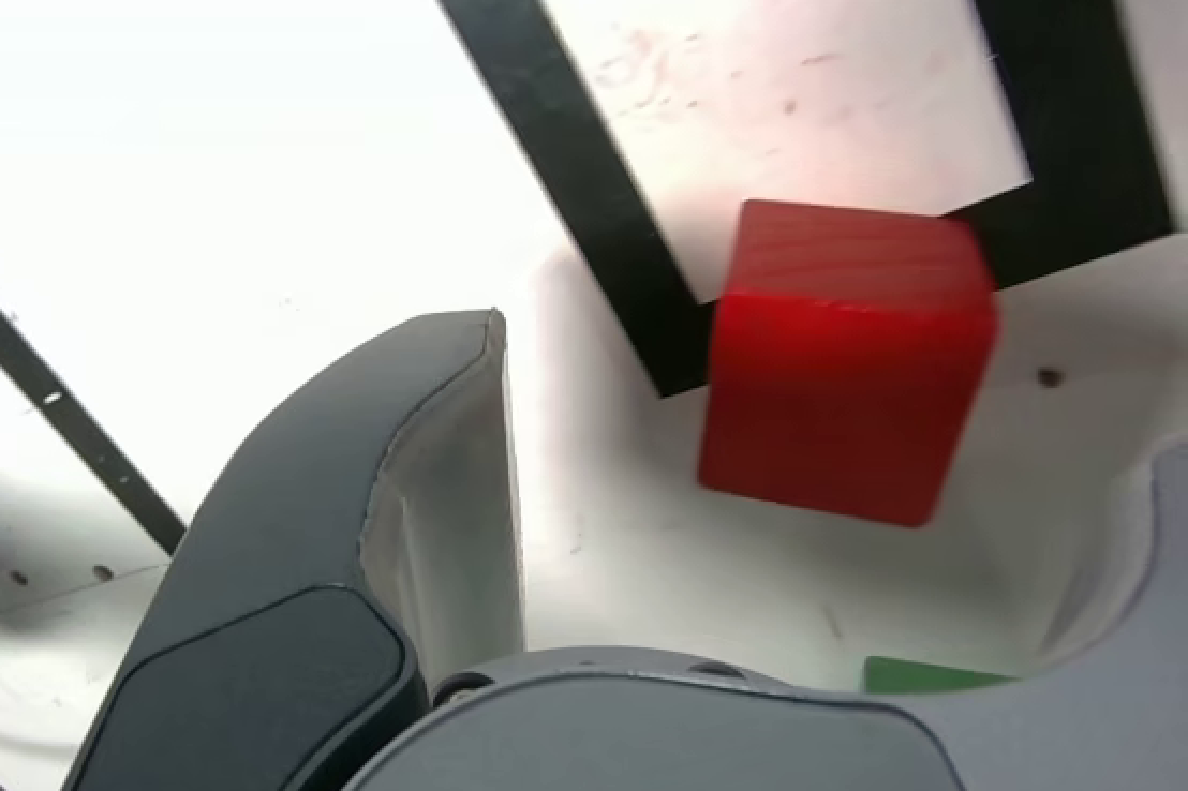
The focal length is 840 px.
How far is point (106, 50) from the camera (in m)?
0.188
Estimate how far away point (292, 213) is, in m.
0.195
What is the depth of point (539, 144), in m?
0.168
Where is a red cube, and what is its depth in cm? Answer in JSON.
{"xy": [856, 318], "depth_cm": 12.1}
